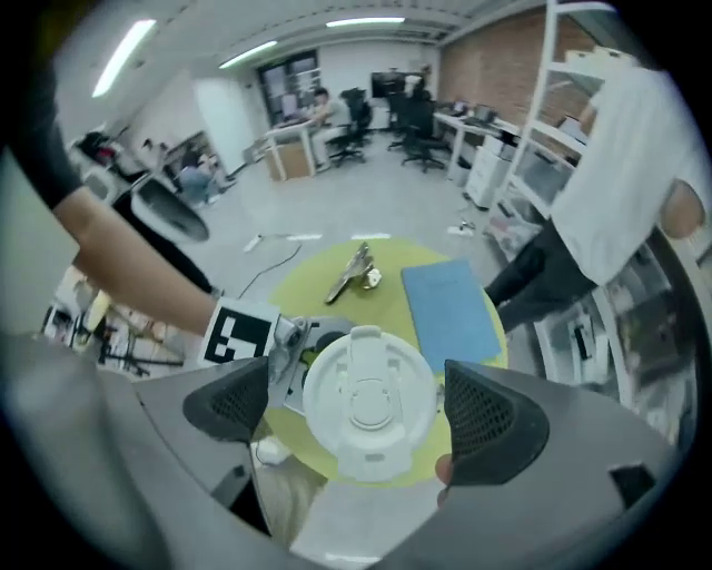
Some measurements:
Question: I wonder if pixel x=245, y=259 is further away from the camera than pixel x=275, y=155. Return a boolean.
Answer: false

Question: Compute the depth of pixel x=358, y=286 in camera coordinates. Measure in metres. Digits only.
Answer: 0.35

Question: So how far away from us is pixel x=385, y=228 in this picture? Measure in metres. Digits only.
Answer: 1.50

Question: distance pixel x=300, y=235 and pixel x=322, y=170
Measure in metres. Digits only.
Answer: 1.57

